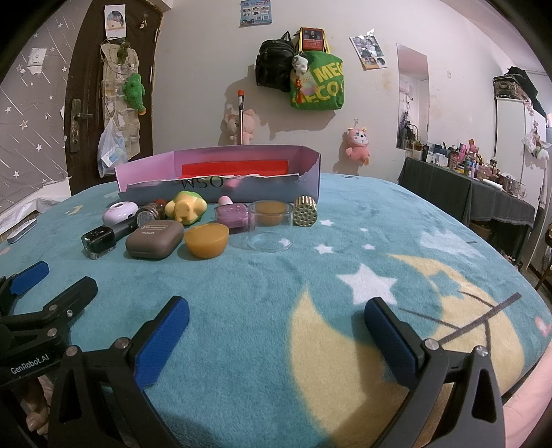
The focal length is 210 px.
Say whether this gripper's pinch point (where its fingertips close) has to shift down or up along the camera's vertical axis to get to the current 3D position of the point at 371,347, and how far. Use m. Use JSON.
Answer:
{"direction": "down", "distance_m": 0.018}

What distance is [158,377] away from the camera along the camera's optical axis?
70mm

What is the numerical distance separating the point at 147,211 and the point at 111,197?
274 millimetres

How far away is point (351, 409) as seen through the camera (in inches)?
2.40

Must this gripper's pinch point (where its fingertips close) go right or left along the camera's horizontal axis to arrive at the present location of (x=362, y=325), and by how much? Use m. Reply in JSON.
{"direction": "right", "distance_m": 0.046}

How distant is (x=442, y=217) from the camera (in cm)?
26.3

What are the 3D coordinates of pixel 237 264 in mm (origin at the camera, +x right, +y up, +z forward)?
(-29, -19, 156)

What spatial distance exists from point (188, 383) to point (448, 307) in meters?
0.16

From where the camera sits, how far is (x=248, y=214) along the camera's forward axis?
0.20 metres

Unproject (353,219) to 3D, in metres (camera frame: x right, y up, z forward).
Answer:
(0.091, 0.024, 0.238)

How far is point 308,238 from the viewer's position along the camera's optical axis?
0.19m

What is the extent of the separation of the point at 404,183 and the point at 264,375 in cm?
159.7

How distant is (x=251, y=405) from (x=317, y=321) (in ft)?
0.19

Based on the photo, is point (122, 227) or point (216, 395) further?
point (122, 227)

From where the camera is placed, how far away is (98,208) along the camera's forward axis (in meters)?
0.29

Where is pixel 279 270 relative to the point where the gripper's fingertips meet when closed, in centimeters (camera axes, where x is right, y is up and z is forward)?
(0.1, 1.4, 2.1)

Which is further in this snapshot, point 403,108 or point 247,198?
point 403,108

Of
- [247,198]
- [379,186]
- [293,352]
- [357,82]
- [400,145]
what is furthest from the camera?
[400,145]

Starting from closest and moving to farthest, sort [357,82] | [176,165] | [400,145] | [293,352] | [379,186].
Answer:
[293,352]
[379,186]
[176,165]
[357,82]
[400,145]

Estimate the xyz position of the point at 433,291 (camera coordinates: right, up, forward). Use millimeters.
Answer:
(115, -38, 120)

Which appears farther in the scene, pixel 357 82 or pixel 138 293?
pixel 357 82

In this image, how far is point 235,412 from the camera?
0.06 m

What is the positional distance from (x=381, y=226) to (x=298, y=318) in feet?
0.54

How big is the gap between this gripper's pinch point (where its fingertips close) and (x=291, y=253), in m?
0.05

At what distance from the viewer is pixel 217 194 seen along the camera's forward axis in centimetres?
27.1

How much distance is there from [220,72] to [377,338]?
1.53m

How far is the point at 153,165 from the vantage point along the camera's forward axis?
1.188 ft
